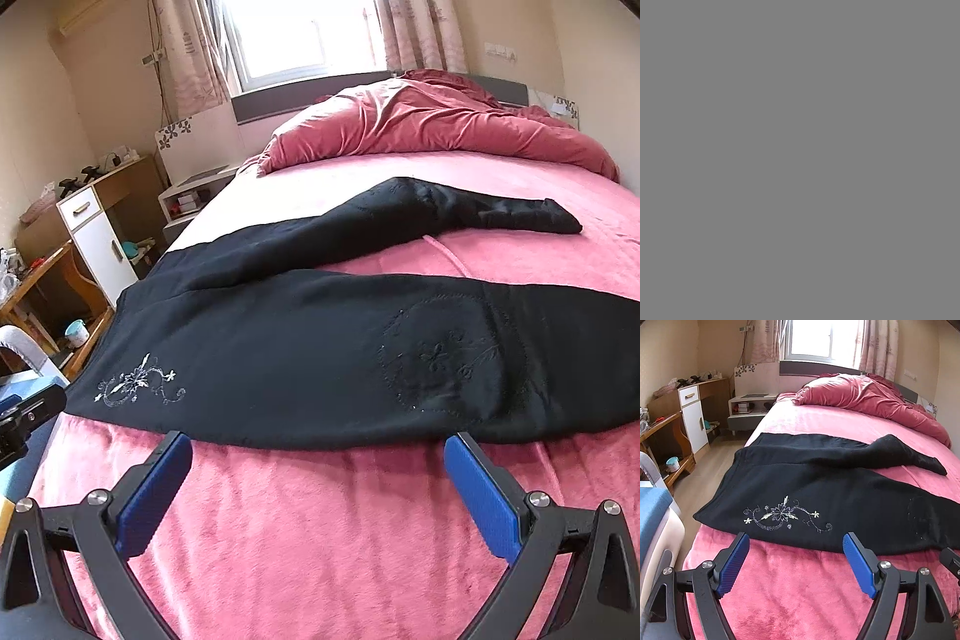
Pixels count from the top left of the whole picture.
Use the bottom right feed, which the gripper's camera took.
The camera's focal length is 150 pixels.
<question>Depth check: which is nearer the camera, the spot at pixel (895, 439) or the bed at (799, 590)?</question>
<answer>the bed at (799, 590)</answer>
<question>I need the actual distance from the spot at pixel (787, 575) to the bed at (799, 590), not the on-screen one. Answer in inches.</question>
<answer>1.2 in</answer>
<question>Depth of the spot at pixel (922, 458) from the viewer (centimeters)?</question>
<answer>47.1 cm</answer>
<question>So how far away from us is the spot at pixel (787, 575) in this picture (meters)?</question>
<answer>0.190 m</answer>
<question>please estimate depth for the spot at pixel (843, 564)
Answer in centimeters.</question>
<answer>20.5 cm</answer>
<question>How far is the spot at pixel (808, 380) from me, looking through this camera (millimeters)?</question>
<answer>1460 mm</answer>
